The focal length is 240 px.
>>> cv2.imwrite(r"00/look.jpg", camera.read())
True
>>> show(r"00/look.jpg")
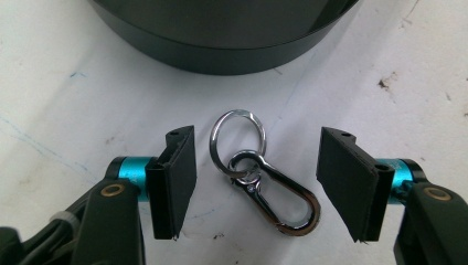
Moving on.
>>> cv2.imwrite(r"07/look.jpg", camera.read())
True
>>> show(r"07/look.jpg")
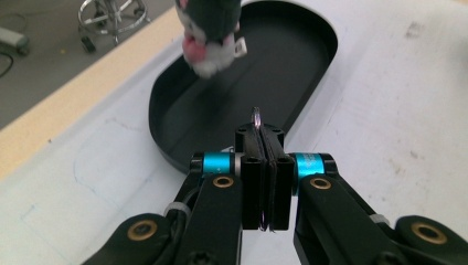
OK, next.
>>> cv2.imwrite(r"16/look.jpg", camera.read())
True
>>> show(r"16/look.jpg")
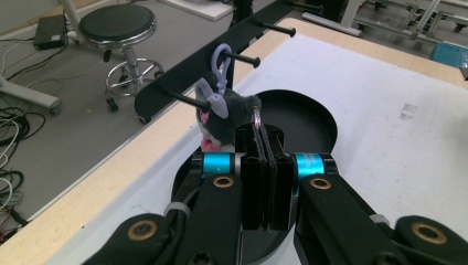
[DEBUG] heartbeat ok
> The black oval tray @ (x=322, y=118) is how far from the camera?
15.8 inches.
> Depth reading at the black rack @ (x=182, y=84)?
7.4 inches.
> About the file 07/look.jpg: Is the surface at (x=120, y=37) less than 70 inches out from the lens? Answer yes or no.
yes
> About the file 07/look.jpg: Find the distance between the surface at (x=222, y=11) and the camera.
8.1 inches or so.
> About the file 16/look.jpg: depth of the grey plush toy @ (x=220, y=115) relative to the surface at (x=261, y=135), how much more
The grey plush toy @ (x=220, y=115) sits 5.3 inches further back.
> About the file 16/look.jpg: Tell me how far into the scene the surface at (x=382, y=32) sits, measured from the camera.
74.8 inches, roughly.
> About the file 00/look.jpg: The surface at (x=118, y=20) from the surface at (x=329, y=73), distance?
About 3.9 inches, straight-line.
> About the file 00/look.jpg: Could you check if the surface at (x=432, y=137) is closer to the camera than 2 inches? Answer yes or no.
no
